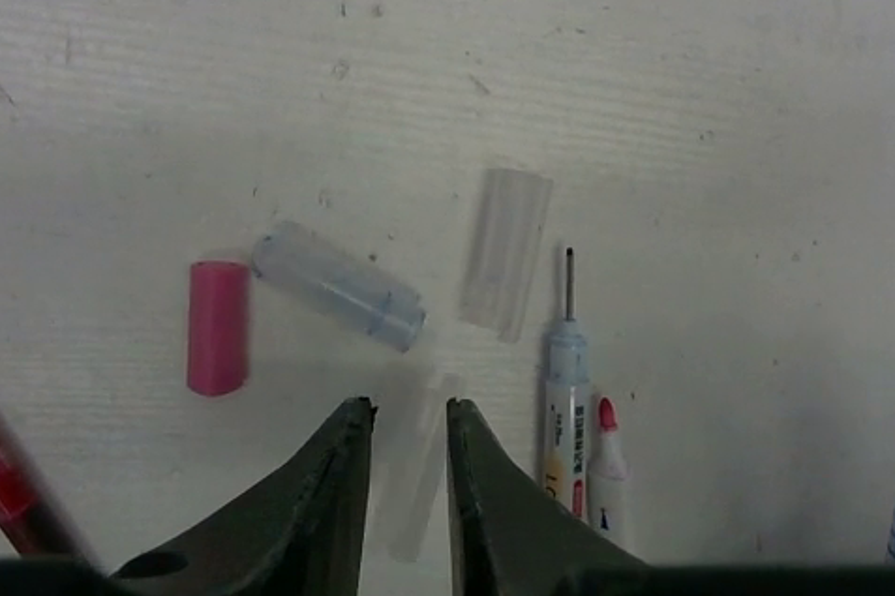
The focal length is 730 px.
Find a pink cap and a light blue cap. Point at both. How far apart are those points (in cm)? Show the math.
Pink cap: at (218, 327), depth ≈ 17.0 cm
Light blue cap: at (338, 285), depth ≈ 17.9 cm
Difference in the image plane ≈ 2.8 cm
Depth difference = 17.9 - 17.0 = 0.9 cm
Straight-line distance = sqrt(difference in the image plane^2 + depth difference^2) = sqrt(2.8^2 + 0.9^2) = 2.9 cm
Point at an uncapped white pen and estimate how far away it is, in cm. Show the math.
Pixel: (561, 396)
Edge pixels: (543, 384), (590, 384)
Span in the image = 590 - 543 = 47 px
Physical span ≈ 1.2 cm
Distance from the camera = focal length * physical span / span in the image = 730 * 1.2 / 47 = 18.6 cm
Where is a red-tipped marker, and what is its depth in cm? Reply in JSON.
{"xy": [605, 461], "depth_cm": 19.9}
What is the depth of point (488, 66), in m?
0.18
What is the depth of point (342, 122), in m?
0.17
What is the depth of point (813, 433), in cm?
21.5
